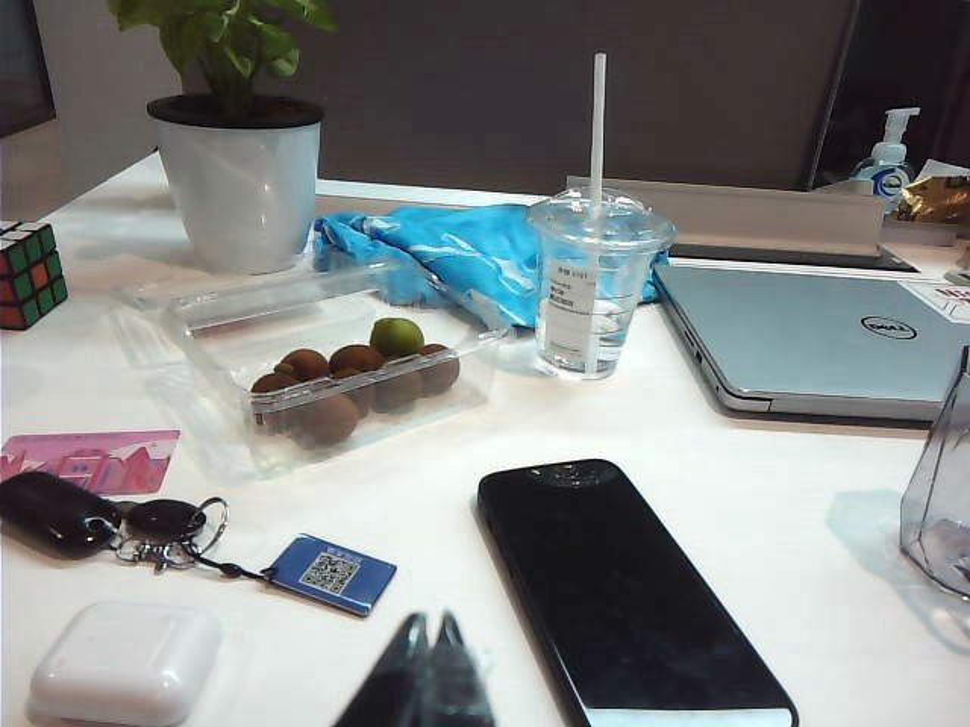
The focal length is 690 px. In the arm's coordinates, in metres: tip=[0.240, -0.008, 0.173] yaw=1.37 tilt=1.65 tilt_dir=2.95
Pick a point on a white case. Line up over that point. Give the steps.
White case: pixel (126, 661)
Spot straight below the gripper: below the picture
Offset right in the picture ~ -0.110 m
Offset up in the picture ~ 0.098 m
Picture right, in the arm's axes = (cos(yaw), sin(yaw)) = (cos(1.37), sin(1.37)) = (0.199, 0.980)
Picture up, in the arm's axes = (-sin(yaw), cos(yaw)) = (-0.980, 0.199)
Move = offset right * picture right + offset up * picture up = -0.110 * (0.199, 0.980) + 0.098 * (-0.980, 0.199) = (-0.118, -0.088) m
New position = tip + move = (0.240, -0.008) + (-0.118, -0.088) = (0.122, -0.096) m
Length of the move = sqrt((-0.118)**2 + (-0.088)**2) = 0.147 m
Lined up before the move (within 0.02 m)? 0.147 >= 0.02, so no
